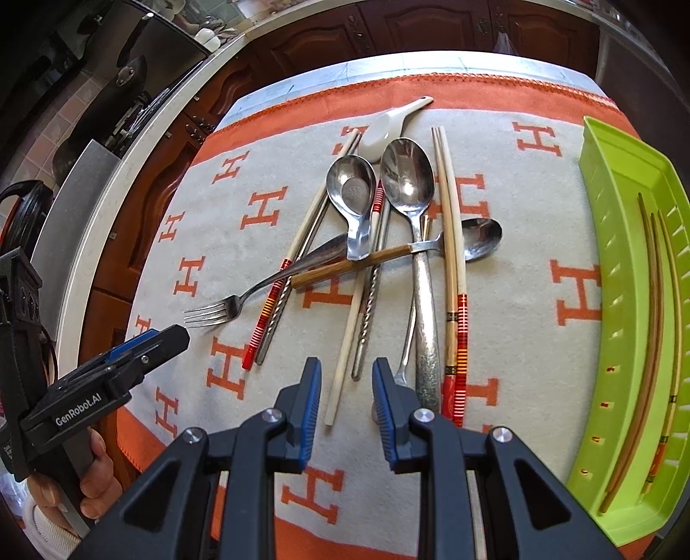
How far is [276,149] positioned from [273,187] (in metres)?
0.064

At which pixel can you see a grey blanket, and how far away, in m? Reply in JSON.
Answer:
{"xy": [517, 275], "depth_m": 0.142}

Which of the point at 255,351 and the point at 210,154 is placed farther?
the point at 210,154

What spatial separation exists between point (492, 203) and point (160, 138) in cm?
56.2

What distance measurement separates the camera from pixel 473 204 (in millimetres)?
166

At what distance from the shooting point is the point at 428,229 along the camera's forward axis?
16.8cm

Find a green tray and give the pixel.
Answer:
(612, 241)

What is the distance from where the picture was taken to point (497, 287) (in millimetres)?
145

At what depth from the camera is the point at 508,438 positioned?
0.202 feet

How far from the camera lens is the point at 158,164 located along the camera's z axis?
1.210 feet

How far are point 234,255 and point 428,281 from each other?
172mm

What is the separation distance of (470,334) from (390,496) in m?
0.112

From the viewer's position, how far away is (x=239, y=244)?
0.755 ft

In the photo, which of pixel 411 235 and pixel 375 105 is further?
pixel 375 105

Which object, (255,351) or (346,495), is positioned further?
(255,351)

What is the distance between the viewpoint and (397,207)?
0.178 meters

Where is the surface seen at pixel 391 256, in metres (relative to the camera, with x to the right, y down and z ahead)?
(0.028, -0.026, 0.163)

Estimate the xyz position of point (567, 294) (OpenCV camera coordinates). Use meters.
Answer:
(0.142, -0.002, 0.126)

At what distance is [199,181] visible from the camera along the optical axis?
30.8cm
